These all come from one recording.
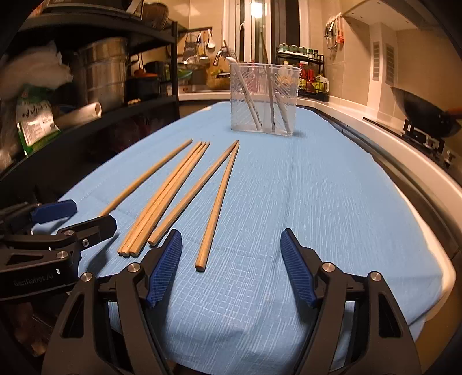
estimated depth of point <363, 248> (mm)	111
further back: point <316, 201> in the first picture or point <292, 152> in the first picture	point <292, 152> in the first picture
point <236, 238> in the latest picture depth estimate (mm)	129
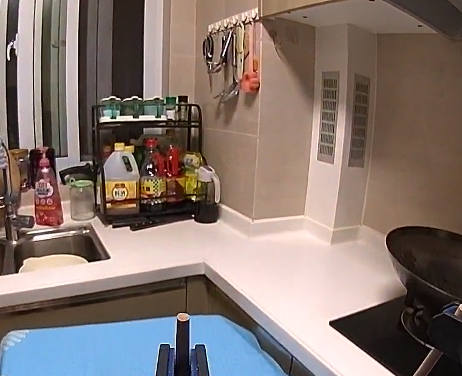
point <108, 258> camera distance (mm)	1009
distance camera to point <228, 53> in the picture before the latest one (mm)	1024
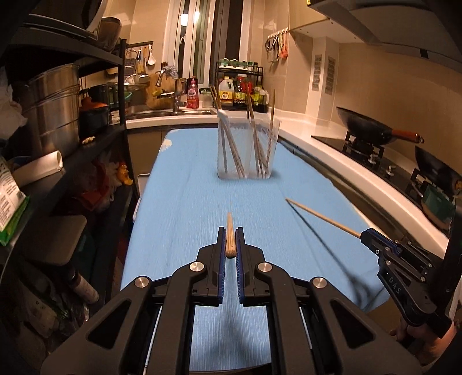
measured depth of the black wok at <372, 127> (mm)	494
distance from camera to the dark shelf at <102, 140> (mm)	545
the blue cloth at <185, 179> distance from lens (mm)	433
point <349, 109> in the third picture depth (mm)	937
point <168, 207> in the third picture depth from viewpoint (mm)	333
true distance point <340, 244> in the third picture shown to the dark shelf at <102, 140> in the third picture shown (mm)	812
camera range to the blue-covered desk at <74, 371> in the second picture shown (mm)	571
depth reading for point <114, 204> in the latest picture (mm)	786
